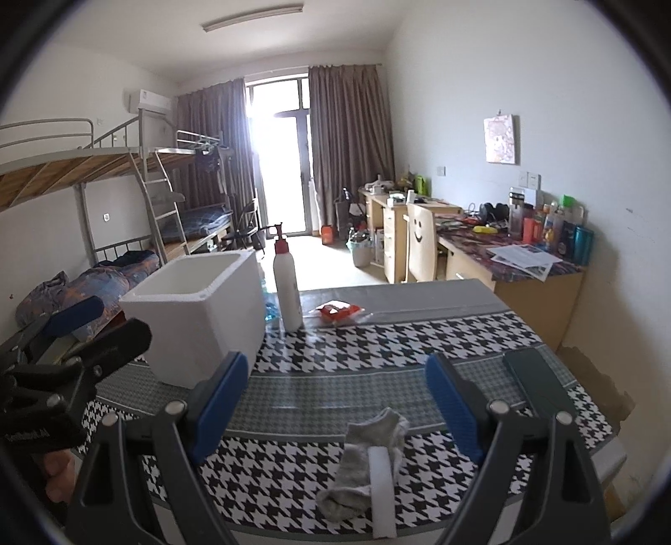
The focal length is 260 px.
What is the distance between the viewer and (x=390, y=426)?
0.26 meters

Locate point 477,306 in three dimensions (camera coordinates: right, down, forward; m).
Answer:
(0.313, 0.045, 0.508)

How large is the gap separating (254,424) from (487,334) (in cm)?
42.0

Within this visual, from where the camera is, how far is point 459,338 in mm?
419

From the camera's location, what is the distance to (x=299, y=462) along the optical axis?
9.40 inches

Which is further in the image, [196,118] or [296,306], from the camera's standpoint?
[196,118]

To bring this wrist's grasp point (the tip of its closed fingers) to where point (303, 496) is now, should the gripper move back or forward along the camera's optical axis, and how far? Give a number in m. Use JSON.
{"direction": "forward", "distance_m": 0.069}

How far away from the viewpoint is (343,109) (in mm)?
3137

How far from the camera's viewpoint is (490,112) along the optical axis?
1.12 meters

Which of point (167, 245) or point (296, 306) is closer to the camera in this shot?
point (296, 306)

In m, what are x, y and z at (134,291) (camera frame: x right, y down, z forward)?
(-0.301, 0.008, 0.297)

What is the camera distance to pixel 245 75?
279.1cm

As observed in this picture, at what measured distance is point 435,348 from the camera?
0.40 metres

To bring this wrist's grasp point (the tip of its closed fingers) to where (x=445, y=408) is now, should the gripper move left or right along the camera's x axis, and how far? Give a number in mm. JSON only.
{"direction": "right", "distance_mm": 41}

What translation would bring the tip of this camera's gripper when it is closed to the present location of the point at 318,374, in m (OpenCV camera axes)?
(-0.027, 0.096, 0.244)

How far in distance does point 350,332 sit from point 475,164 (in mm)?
1671

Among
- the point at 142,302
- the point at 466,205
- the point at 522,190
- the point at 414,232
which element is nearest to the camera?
the point at 142,302

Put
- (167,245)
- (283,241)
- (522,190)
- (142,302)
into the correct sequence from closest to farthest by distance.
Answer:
(142,302), (283,241), (522,190), (167,245)

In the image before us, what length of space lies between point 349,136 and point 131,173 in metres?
3.06

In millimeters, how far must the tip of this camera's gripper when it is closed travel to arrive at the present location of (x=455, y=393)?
65

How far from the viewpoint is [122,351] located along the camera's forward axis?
0.281 feet

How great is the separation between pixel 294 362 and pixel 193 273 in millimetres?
243

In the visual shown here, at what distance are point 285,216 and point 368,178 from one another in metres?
1.43

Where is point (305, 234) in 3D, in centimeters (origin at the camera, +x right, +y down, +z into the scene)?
(-49.2, -83.3, 407.0)

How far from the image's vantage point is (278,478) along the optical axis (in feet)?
0.72

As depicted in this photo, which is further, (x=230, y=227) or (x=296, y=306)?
(x=230, y=227)

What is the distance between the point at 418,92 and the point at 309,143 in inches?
75.58
